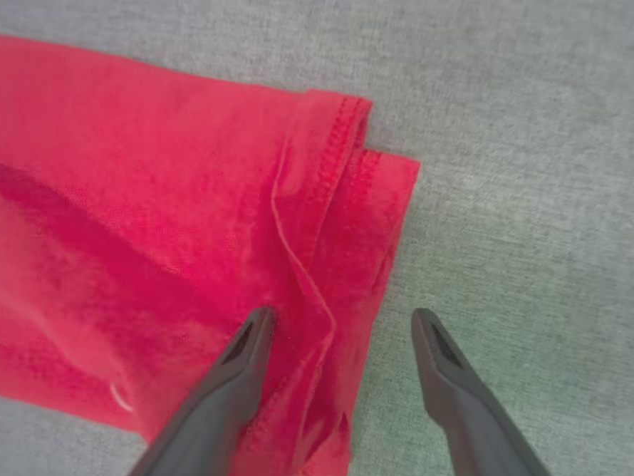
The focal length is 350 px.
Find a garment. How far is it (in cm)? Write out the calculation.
Pixel: (127, 198)
Edge pixels: (93, 419), (154, 67)
Span in the image = sqrt((154 - 93)**2 + (419 - 67)**2) = 357 px
Physical span ~ 13.6 cm
Distance from the camera = focal length * physical span / span in the image = 350 * 13.6 / 357 = 13.3 cm
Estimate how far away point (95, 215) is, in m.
0.13
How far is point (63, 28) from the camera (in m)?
0.14
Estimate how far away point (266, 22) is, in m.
0.12
